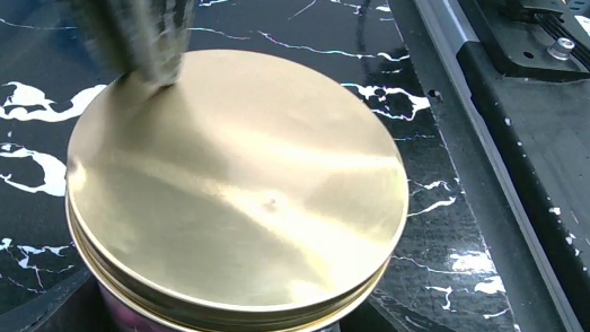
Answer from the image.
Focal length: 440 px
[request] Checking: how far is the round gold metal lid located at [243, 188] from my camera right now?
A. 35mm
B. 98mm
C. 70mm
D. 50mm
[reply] B
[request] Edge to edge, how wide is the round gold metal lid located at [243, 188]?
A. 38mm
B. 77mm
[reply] B
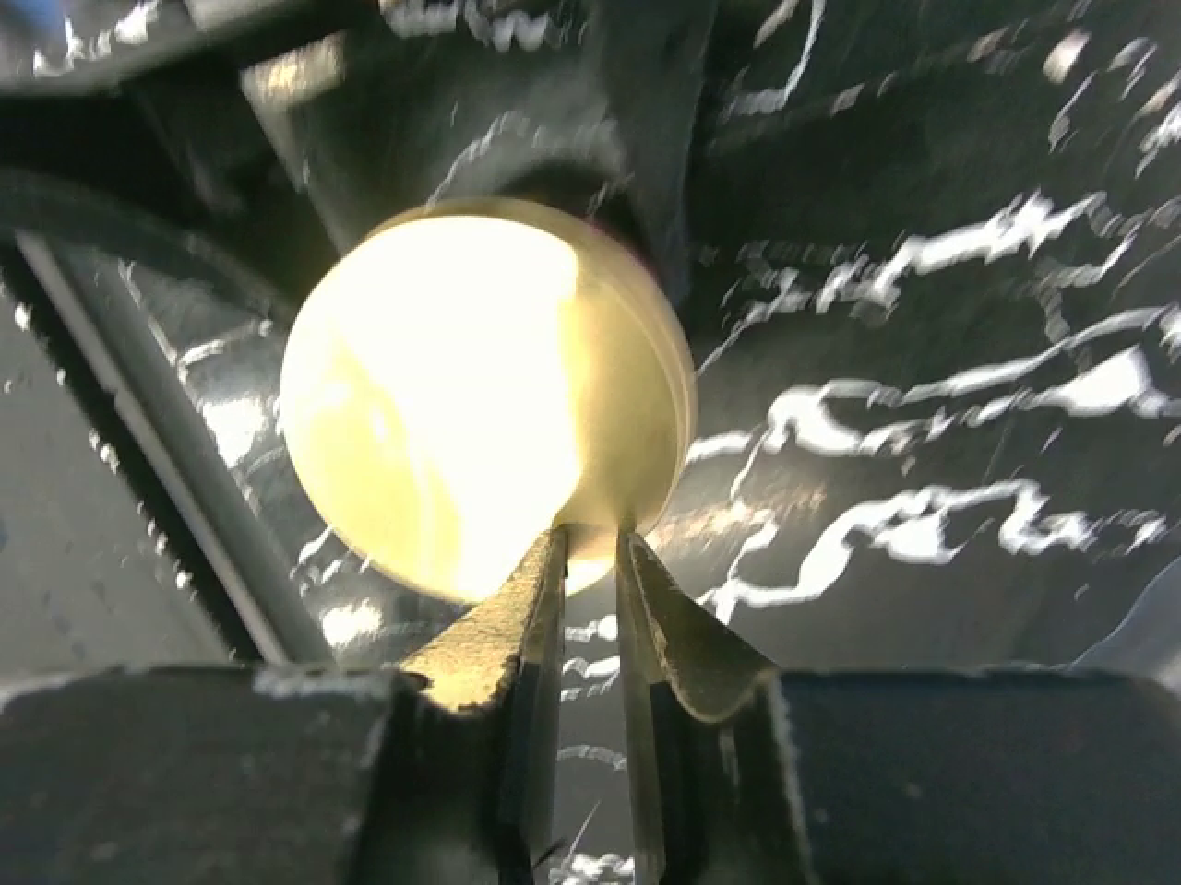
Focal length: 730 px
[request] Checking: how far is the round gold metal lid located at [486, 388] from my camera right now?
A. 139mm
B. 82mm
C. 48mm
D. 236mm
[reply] A
